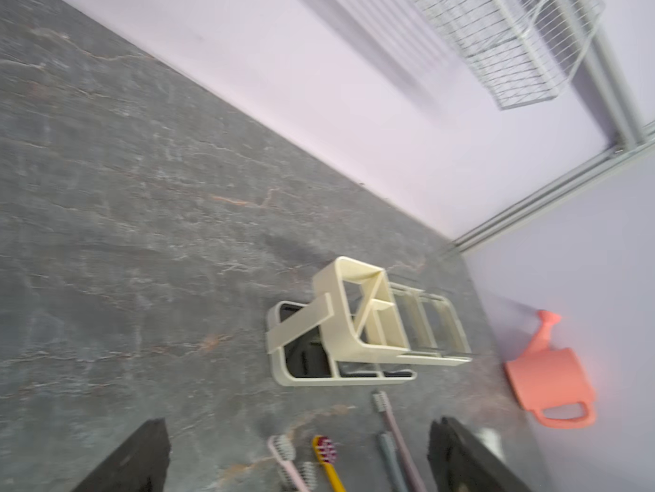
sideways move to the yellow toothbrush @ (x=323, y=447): right: 1 in
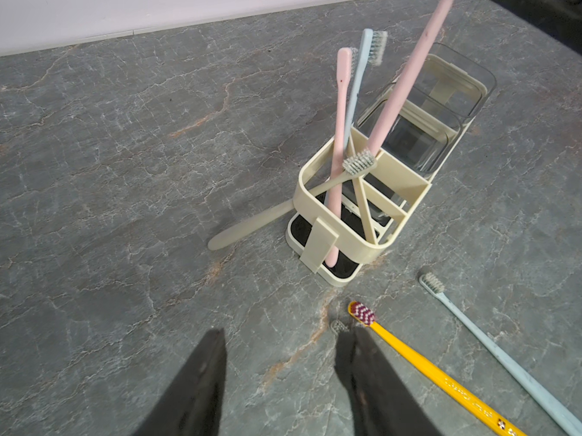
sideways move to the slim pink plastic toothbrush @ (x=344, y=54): right: 2 in
